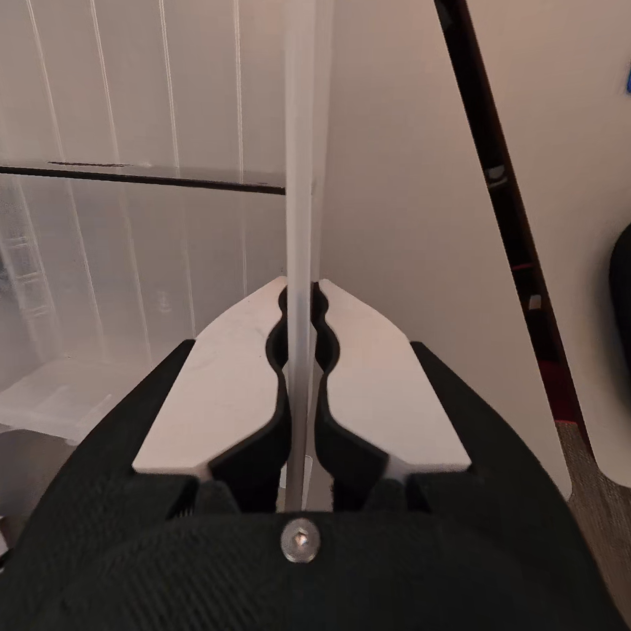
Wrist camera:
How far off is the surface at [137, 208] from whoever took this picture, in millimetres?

164 millimetres

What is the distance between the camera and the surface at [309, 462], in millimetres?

274 millimetres

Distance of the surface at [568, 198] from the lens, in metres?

0.238 metres

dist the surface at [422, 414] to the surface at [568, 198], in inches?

9.6 inches

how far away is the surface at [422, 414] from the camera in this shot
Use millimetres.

76 millimetres

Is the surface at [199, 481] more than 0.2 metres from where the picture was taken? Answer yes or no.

No

